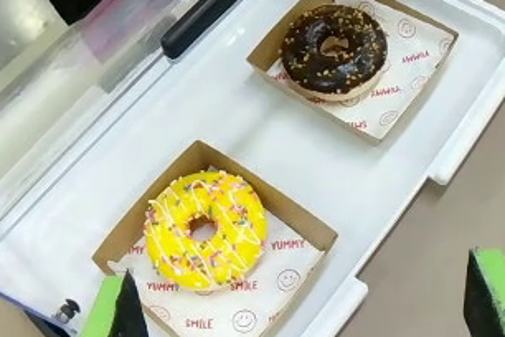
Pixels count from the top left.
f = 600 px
If we moved the chocolate donut near (332, 50) instead of the camera, which way sideways would it need to go to be horizontally centred in the photo? Return JSON.
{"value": "left"}
in this photo, which way does the yellow donut near (218, 199) have to slide to end up at the chocolate donut near (332, 50): right or left? Return JSON.
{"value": "right"}
The yellow donut near (218, 199) stays where it is. Does the chocolate donut near (332, 50) need to move up or down in the image to get there? Return JSON.
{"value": "down"}
Considering only width, is the yellow donut near (218, 199) too wide to pass between fingers opened to 4 centimeters? Return JSON.
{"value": true}
The chocolate donut near (332, 50): which way does the white display tray near (205, 96) have to move to get there, right or left? Return JSON.
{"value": "right"}
